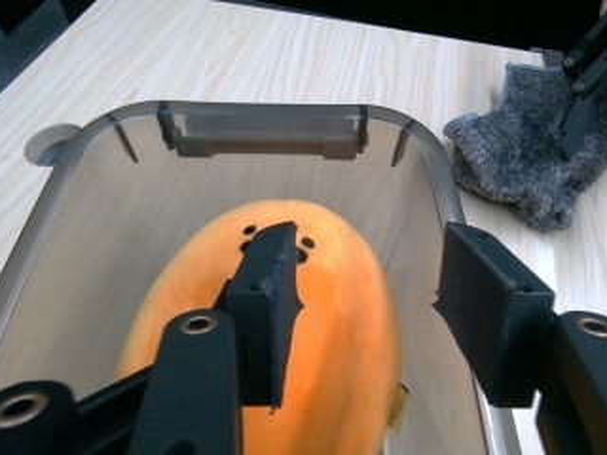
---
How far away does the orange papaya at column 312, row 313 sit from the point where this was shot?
160 millimeters

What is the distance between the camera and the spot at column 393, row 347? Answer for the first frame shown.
176 millimeters

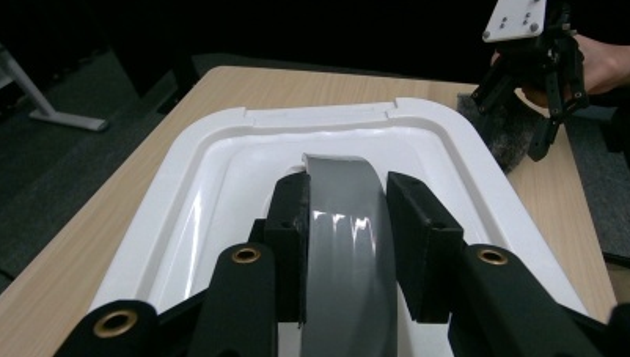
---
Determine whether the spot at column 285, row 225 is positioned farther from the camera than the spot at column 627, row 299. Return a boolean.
false

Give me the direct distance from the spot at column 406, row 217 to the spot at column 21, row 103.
2612 millimeters

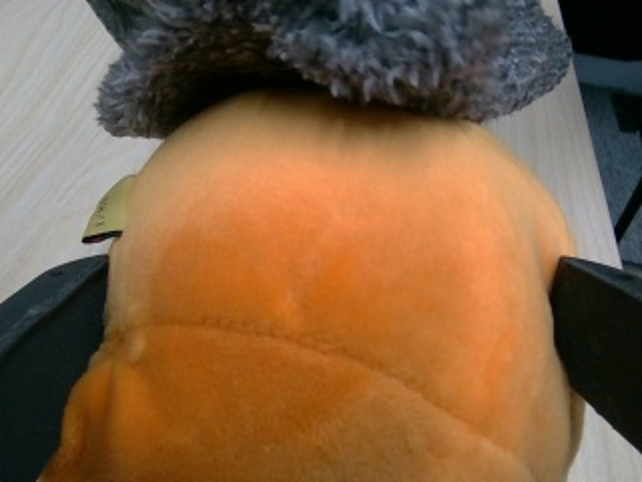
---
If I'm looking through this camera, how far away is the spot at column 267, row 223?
60 millimeters

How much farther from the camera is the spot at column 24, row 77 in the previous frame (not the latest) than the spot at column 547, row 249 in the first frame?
1374 millimeters

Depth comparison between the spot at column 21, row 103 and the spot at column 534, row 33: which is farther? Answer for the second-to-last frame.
the spot at column 21, row 103

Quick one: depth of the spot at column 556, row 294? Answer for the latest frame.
86 millimeters

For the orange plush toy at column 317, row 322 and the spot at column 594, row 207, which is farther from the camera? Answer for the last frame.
the spot at column 594, row 207

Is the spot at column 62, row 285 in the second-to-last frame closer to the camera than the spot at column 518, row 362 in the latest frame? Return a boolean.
false

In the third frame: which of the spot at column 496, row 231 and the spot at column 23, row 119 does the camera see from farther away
the spot at column 23, row 119

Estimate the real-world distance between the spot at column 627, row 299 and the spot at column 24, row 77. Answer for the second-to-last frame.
2287 millimeters

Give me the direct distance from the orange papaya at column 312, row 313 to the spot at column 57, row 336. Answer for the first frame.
99 millimeters

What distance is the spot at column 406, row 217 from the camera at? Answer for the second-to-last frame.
85 millimeters

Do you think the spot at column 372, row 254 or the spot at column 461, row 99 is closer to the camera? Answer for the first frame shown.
the spot at column 372, row 254

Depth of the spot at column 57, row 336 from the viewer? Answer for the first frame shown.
166 millimeters

